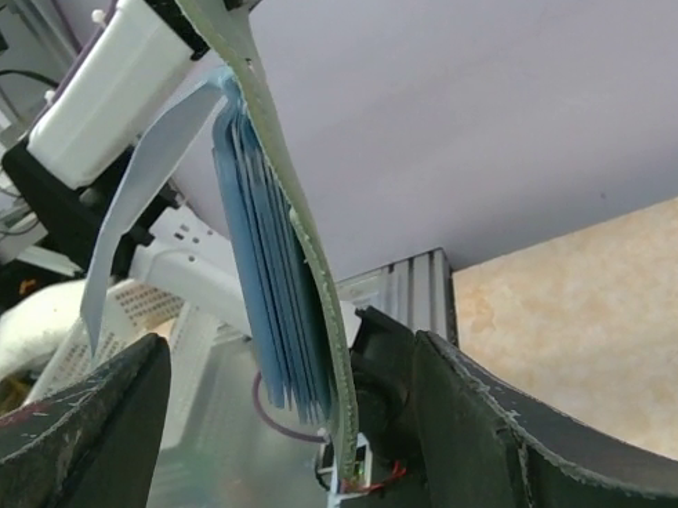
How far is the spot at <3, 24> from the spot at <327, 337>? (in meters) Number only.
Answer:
0.744
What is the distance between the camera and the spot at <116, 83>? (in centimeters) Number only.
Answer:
38.0
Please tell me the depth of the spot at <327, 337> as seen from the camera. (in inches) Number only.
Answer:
5.0
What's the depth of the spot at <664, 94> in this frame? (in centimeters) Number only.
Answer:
67.3
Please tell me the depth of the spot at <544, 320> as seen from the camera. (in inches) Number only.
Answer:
25.2
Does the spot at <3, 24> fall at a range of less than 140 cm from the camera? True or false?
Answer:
True
